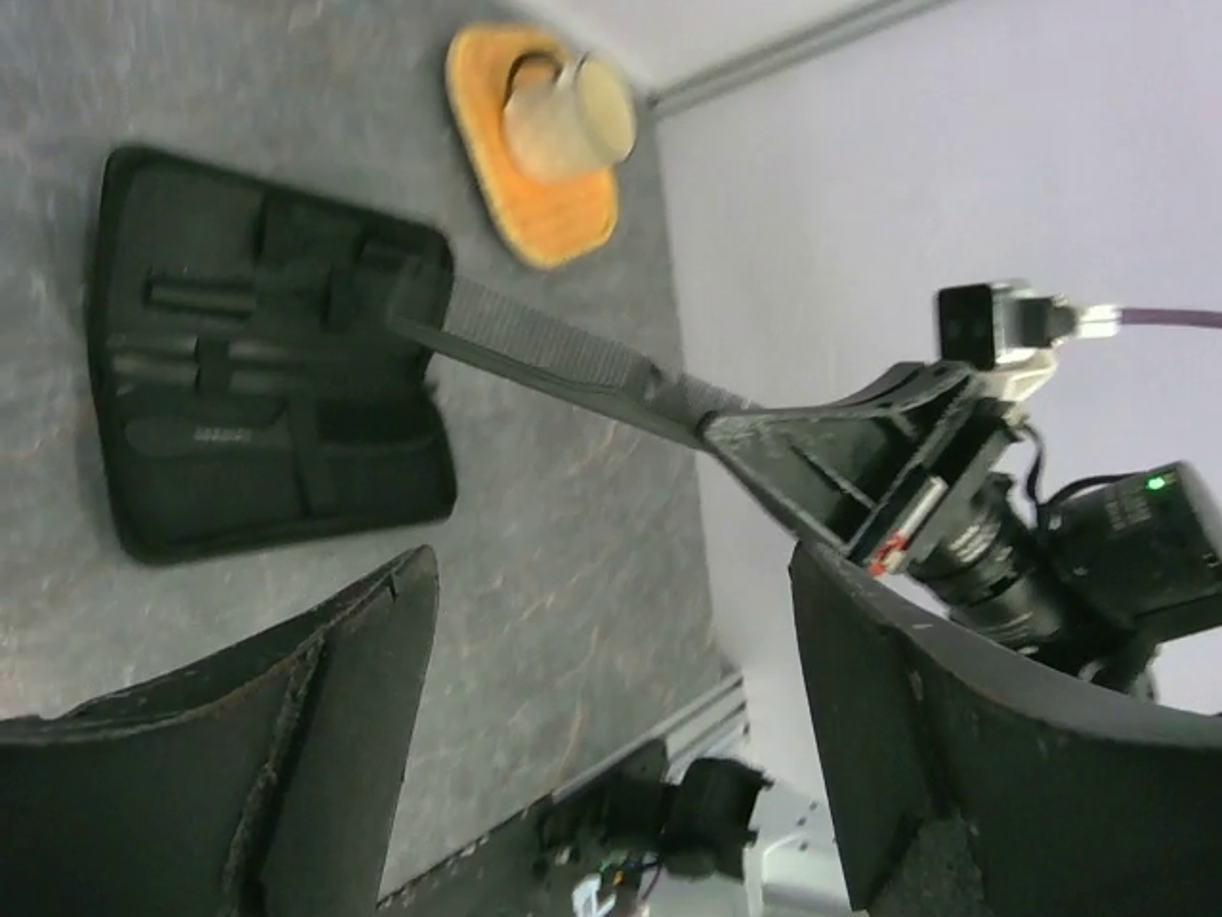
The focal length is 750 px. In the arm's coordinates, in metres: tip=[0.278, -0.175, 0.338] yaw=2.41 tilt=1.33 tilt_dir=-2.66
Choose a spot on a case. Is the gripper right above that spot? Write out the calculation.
Case: at (260, 425)
Going straight down, the gripper lands at: (7, 614)
Offset right in the picture ~ 0.096 m
Offset up in the picture ~ 0.112 m
Picture right, in the arm's axes = (cos(yaw), sin(yaw)) = (cos(2.41), sin(2.41)) = (-0.744, 0.668)
Picture up, in the arm's axes = (-sin(yaw), cos(yaw)) = (-0.668, -0.744)
Move = offset right * picture right + offset up * picture up = 0.096 * (-0.744, 0.668) + 0.112 * (-0.668, -0.744) = (-0.146, -0.019) m
New position = tip + move = (0.278, -0.175) + (-0.146, -0.019) = (0.132, -0.194) m
Distance to move = sqrt((-0.146)**2 + (-0.019)**2) = 0.147 m
Lined up (within 0.02 m)? 0.147 >= 0.02, so no
